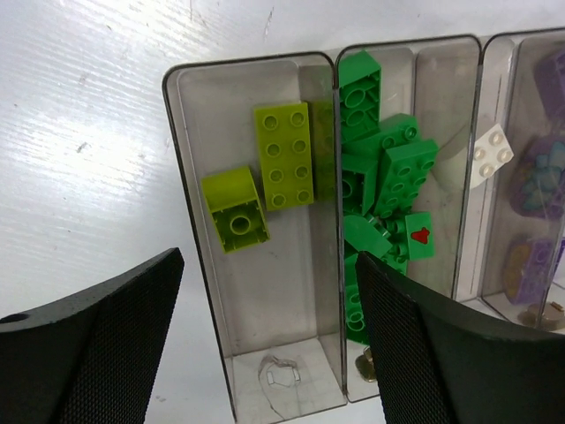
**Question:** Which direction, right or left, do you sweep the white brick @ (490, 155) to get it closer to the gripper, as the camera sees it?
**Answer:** Left

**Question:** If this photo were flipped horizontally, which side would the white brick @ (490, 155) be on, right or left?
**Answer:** Left

